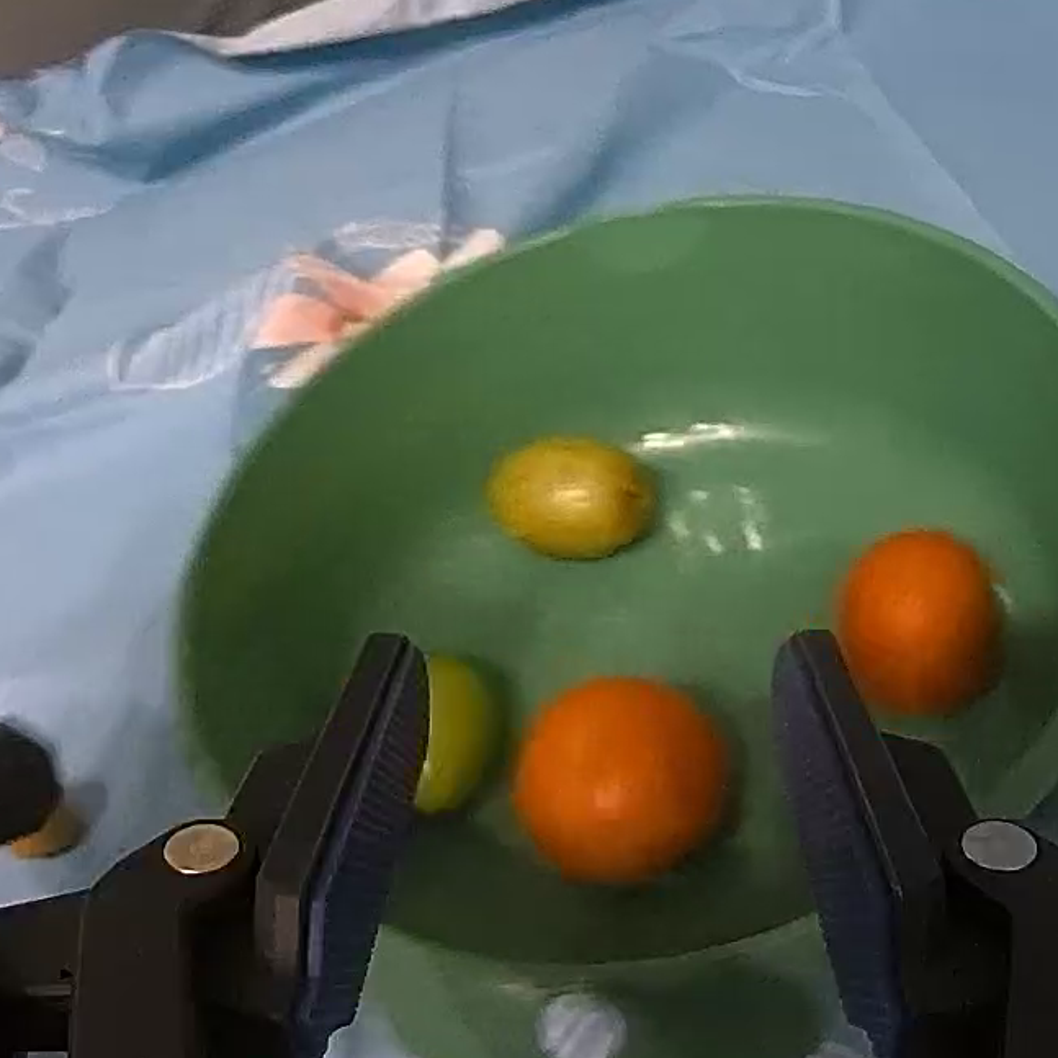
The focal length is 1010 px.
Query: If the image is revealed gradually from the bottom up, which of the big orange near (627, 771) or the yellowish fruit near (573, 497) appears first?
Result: The big orange.
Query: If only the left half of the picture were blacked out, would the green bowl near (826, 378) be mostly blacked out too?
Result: No.
